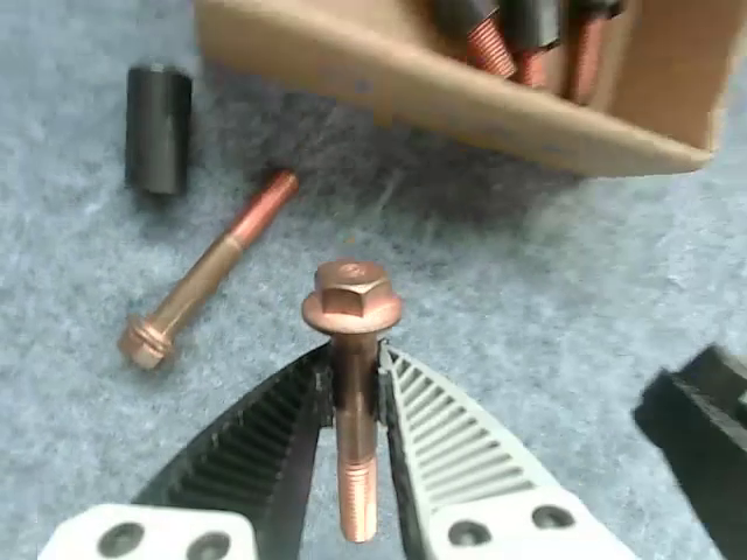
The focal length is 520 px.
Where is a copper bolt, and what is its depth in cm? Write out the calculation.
Location: (146, 343)
Edges: (128, 357), (280, 209)
Size in pixels = √((280 − 128)² + (357 − 209)²) = 212 px
Actual size ≈ 6.5 cm
Distance from the camera = focal length × actual size ÷ size in pixels = 520 × 6.5 ÷ 212 = 15.9 cm
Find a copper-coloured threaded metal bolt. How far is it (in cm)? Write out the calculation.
Location: (486, 43)
Edges: (475, 58), (504, 44)
Size in pixels = √((504 − 475)² + (58 − 44)²) = 32 px
Actual size ≈ 1.1 cm
Distance from the camera = focal length × actual size ÷ size in pixels = 520 × 1.1 ÷ 32 = 17.9 cm
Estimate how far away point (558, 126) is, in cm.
14.8
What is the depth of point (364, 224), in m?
0.19
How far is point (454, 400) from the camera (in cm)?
10.7
